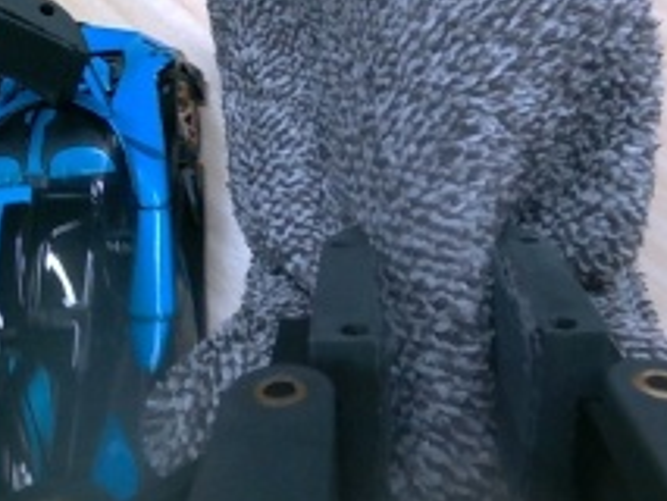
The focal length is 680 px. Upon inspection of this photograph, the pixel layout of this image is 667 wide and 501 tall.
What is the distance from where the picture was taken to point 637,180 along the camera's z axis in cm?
8.6

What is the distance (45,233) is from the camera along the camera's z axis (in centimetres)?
13.8

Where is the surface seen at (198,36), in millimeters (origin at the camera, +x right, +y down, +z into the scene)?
(-38, -60, 192)

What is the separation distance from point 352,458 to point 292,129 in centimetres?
5.0

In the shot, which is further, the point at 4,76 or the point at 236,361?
the point at 4,76

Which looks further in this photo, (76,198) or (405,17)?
(76,198)

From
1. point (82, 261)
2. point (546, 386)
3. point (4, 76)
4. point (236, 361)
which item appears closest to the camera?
point (546, 386)

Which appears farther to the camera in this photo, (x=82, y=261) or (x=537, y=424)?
(x=82, y=261)

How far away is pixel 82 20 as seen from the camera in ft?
0.650

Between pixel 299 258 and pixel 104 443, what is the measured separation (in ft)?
0.185

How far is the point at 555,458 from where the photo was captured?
72 mm

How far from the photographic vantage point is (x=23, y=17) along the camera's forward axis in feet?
0.463

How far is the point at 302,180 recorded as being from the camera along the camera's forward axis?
9.8 centimetres

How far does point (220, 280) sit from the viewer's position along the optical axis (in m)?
0.163

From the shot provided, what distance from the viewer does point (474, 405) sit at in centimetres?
8.2

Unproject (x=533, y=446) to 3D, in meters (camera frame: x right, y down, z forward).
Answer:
(0.021, 0.021, 0.071)

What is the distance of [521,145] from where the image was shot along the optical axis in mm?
80

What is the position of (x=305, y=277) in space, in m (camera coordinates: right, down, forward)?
(-0.004, 0.004, 0.096)

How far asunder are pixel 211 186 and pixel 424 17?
0.100 metres

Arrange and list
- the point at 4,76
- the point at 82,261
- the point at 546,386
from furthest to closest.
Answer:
1. the point at 4,76
2. the point at 82,261
3. the point at 546,386

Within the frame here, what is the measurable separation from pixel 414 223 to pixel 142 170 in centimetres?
8.7

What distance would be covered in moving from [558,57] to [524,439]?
45mm
